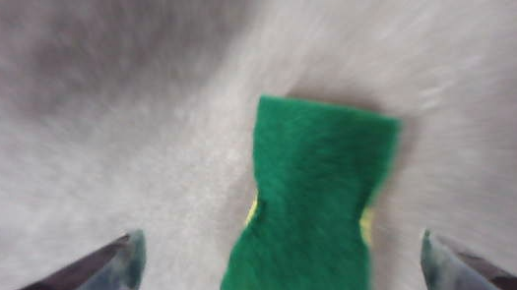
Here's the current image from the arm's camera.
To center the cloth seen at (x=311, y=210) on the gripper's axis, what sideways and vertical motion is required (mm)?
right 13 mm and down 26 mm

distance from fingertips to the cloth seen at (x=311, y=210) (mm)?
73 mm

